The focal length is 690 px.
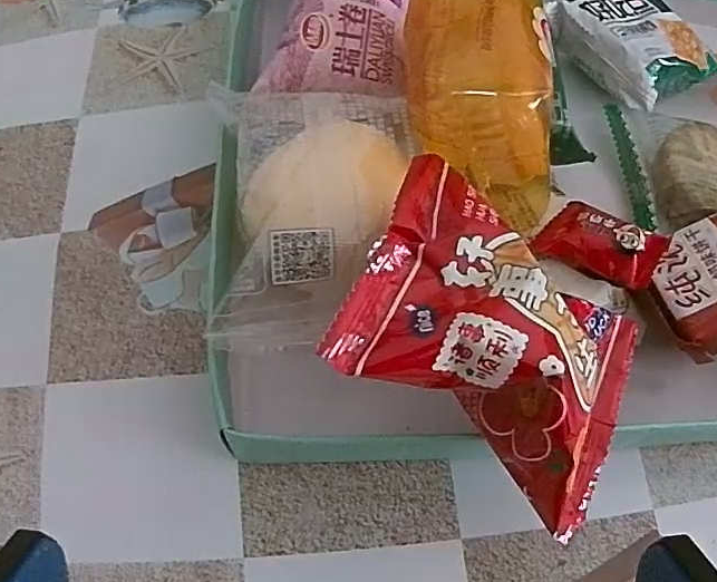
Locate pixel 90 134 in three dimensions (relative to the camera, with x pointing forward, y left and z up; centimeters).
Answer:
(26.8, 11.2, 6.7)

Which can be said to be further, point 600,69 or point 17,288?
point 600,69

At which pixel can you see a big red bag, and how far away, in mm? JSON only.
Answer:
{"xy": [485, 346], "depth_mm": 147}

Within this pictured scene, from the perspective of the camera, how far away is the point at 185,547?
0.193m

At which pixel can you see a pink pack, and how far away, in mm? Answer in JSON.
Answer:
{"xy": [340, 34], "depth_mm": 246}

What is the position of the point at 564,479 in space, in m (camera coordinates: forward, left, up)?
(0.155, -0.050, -0.045)

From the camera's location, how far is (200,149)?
0.868ft

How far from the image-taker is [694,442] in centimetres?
21.0

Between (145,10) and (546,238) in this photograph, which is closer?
(546,238)

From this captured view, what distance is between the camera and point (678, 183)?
0.776 ft

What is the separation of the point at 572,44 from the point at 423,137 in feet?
0.400

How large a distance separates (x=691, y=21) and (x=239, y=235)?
272 mm

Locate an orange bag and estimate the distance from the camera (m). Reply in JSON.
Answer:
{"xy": [474, 67], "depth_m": 0.188}

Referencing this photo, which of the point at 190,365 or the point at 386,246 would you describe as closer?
the point at 386,246

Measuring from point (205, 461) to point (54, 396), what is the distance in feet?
0.192

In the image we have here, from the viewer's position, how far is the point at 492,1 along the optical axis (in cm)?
19.8

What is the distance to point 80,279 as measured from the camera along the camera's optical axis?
0.235m

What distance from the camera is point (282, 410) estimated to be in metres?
0.210

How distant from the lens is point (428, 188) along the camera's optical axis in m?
0.180

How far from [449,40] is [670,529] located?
0.170 m
